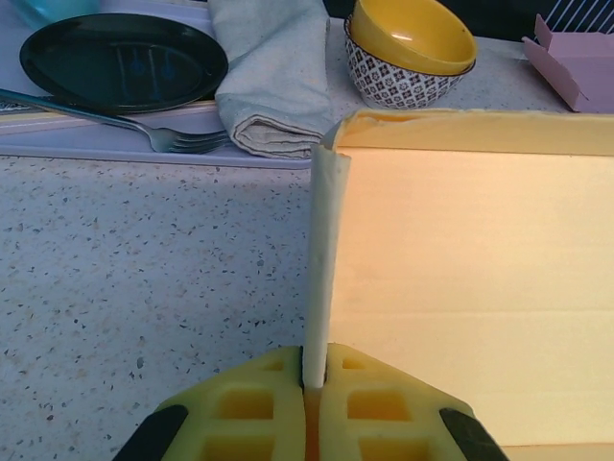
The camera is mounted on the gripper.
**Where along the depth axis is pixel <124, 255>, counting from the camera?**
219 mm

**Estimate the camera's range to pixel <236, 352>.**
197 mm

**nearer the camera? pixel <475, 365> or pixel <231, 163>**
Pixel <475, 365>

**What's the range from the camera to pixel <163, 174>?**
261 mm

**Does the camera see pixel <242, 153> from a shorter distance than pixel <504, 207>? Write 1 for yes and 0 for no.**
0

